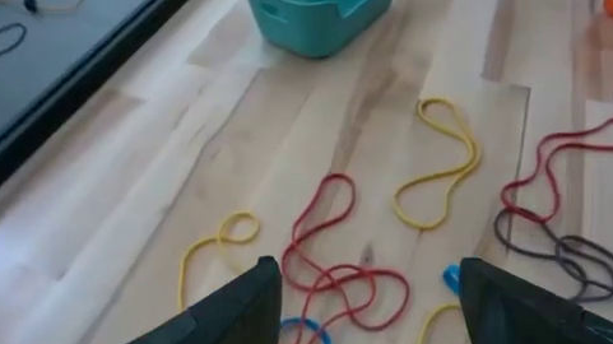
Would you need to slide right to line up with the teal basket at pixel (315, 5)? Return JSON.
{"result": false}

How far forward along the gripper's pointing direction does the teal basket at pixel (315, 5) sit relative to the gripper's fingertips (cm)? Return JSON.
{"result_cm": 26.4}

